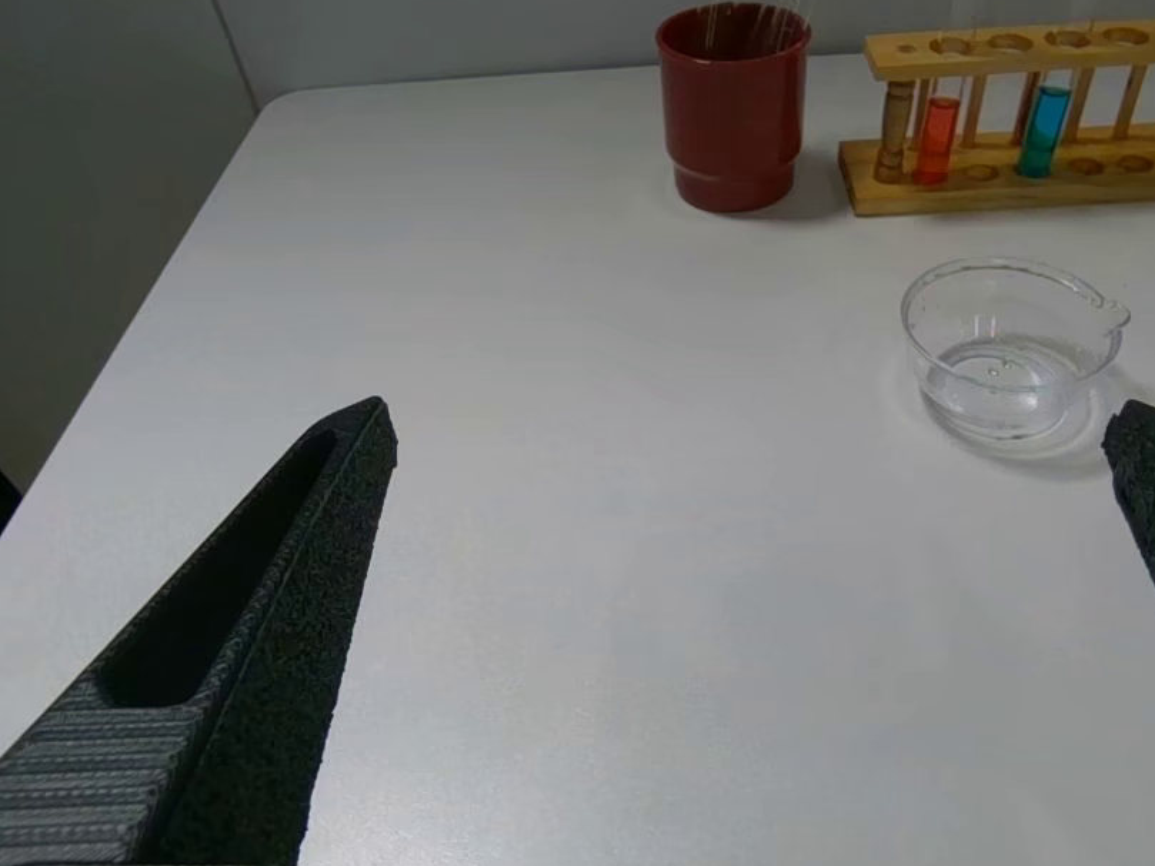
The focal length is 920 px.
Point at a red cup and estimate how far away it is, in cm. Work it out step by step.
Location: (720, 151)
Edges: (733, 3), (733, 211)
Span in the image = 211 - 3 = 208 px
Real span ≈ 11.4 cm
Depth = focal length * real span / span in the image = 920 * 11.4 / 208 = 50.4 cm
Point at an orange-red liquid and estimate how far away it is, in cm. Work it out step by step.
Location: (942, 106)
Edges: (929, 183), (944, 98)
Span in the image = sqrt((944 - 929)^2 + (183 - 98)^2) = 86 px
Real span ≈ 4.5 cm
Depth = focal length * real span / span in the image = 920 * 4.5 / 86 = 48.1 cm
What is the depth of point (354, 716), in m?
0.316
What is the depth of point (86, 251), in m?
0.783
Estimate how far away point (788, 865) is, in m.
0.272
